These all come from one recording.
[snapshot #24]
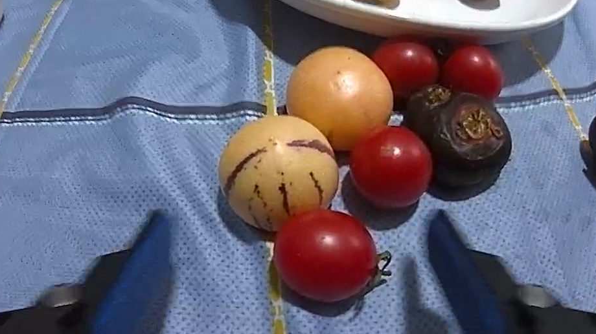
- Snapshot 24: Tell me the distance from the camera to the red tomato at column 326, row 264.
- 0.109m
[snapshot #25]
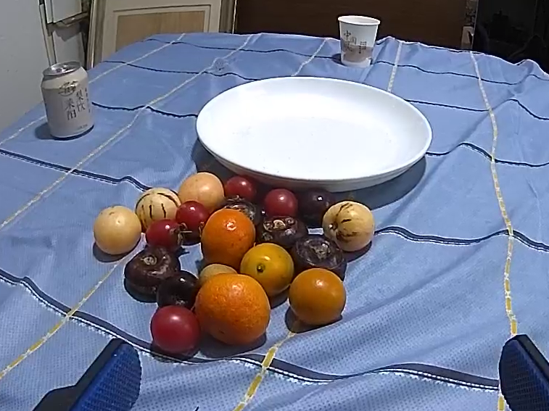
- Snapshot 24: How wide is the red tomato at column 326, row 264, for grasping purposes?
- 0.030m
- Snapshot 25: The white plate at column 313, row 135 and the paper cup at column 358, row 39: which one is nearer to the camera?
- the white plate
